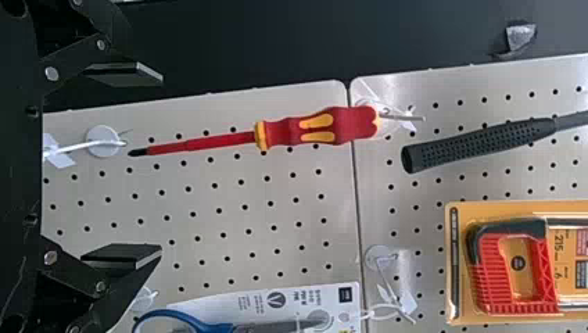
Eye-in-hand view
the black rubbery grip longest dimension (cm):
13.8
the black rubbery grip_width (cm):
2.1
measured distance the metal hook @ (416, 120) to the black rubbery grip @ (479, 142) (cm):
7.1
